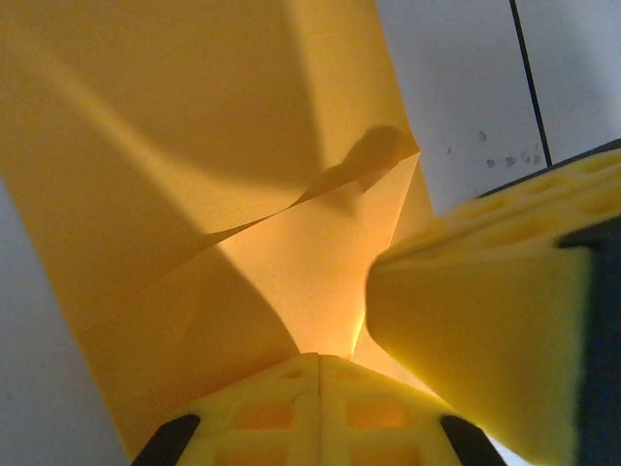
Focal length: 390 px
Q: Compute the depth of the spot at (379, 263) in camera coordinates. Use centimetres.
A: about 7.6 cm
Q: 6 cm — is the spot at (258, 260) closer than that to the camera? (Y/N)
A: N
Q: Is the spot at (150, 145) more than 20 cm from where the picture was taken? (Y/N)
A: N
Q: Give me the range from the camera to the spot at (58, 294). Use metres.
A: about 0.070 m
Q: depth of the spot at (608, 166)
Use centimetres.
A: about 7.2 cm
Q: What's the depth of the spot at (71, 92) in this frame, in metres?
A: about 0.071 m
